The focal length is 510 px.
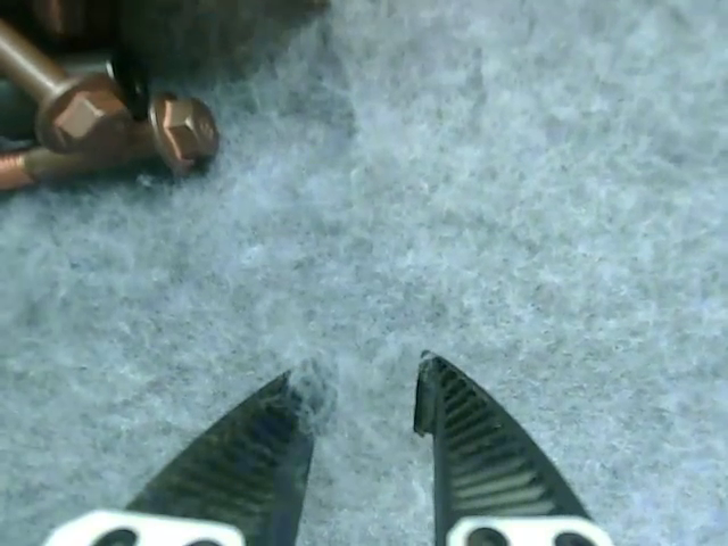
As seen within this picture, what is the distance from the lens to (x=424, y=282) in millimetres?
133

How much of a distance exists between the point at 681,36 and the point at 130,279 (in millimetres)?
153

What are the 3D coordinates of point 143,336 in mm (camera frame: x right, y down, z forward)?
(-64, 17, 141)

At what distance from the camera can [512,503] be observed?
8.2cm

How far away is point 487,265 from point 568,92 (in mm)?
47

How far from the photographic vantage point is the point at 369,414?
0.143m

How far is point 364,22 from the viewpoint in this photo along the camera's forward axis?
12.7 cm

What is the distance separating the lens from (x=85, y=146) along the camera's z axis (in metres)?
0.119

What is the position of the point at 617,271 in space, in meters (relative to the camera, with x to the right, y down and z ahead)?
(0.061, 0.000, 0.131)

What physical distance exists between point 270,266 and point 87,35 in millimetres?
69

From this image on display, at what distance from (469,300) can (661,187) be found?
5.5cm

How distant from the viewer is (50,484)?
152 millimetres

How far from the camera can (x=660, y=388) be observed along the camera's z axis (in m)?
0.137

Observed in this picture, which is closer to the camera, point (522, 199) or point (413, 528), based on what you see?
point (522, 199)

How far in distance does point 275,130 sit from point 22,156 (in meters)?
0.062

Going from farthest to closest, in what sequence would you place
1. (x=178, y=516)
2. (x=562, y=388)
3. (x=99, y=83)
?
(x=562, y=388) → (x=99, y=83) → (x=178, y=516)

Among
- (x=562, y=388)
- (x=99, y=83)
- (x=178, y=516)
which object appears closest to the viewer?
(x=178, y=516)

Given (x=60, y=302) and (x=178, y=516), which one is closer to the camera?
(x=178, y=516)

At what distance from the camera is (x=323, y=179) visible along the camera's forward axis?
13.1 centimetres

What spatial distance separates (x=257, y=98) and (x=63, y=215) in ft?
0.201

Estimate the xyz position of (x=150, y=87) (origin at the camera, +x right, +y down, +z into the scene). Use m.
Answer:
(-0.058, -0.047, 0.131)

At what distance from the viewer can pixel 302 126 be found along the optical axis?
130 millimetres
